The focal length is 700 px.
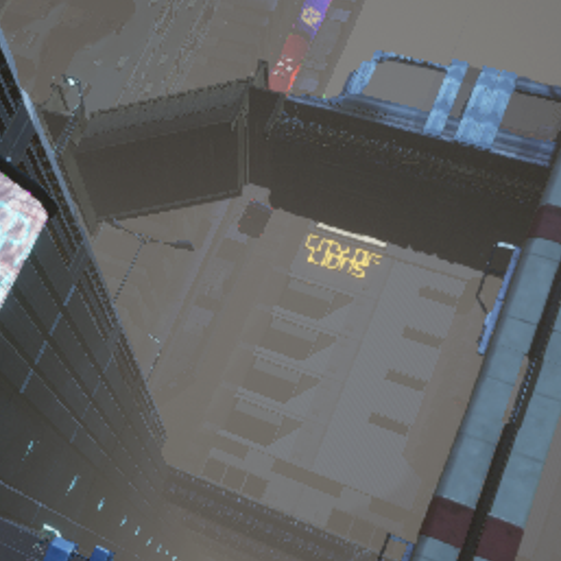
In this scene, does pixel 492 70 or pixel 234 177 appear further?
pixel 234 177

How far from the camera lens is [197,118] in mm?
25622

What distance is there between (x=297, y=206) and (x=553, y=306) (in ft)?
35.0

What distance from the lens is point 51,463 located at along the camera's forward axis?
74.9 ft

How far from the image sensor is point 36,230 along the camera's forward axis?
16381 mm

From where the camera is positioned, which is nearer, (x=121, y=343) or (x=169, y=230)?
(x=121, y=343)

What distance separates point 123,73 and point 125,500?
106 ft

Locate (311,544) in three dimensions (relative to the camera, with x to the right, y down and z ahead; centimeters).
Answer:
(187, 1640, 4280)

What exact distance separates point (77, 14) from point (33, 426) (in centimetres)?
4395

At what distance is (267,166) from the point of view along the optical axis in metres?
28.7

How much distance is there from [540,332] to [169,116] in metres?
13.9

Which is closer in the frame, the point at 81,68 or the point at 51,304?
the point at 51,304

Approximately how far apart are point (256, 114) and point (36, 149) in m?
11.2

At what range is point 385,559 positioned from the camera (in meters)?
43.8

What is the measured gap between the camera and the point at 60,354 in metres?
20.4

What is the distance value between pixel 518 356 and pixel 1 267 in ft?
45.0

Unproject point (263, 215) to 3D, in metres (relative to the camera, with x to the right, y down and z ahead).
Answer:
(-1.52, -4.04, 47.95)

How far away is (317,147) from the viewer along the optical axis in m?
25.1

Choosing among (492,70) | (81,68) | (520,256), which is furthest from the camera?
(81,68)

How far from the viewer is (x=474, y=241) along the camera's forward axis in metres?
26.8

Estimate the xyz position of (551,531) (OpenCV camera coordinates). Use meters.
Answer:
(29.49, 28.57, 83.20)

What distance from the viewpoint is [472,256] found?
2767 cm

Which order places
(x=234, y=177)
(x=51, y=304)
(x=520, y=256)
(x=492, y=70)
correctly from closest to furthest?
(x=51, y=304)
(x=520, y=256)
(x=492, y=70)
(x=234, y=177)
